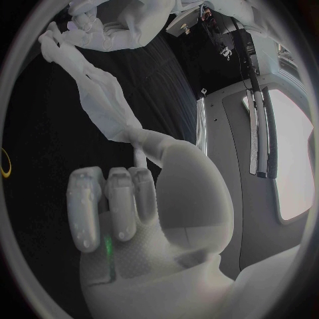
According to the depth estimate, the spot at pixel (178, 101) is 1.4 metres from the camera.
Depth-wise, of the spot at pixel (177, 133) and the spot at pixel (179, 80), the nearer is the spot at pixel (177, 133).
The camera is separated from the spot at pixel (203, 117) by 2.0 metres.
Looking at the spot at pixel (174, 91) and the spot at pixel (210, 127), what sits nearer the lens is the spot at pixel (174, 91).
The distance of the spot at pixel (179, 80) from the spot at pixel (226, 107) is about 1.2 metres.
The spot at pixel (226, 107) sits 1.6 metres from the camera.
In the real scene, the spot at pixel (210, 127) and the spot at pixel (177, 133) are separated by 1.0 metres, point to point.
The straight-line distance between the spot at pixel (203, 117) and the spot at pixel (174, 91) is 1.1 metres.
